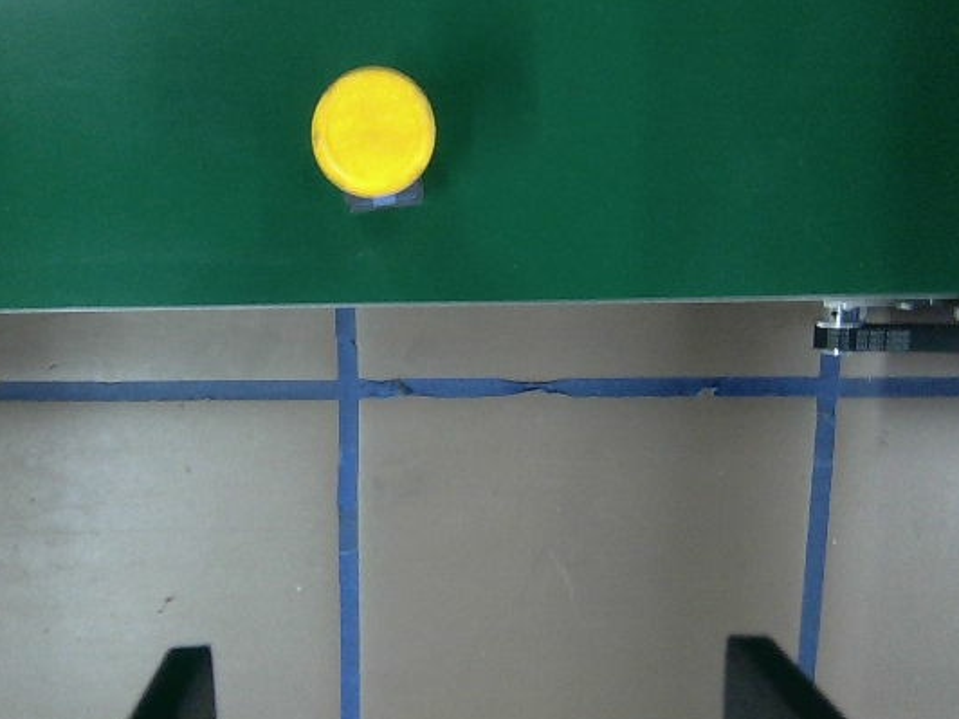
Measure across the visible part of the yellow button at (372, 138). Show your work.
Physical size ≈ 4.5 cm
Edges: (310, 138), (437, 138)
Apparent size = 437 − 310 = 127 px
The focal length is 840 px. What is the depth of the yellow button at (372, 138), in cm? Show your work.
Depth = focal length × physical size ÷ apparent size = 840 × 4.5 ÷ 127 = 29.8 cm
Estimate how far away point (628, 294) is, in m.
0.337
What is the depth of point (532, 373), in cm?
41.7
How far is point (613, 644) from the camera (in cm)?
43.6
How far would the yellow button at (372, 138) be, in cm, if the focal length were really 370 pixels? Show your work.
Depth = focal length × physical size ÷ apparent size = 370 × 4.5 ÷ 127 = 13.1 cm
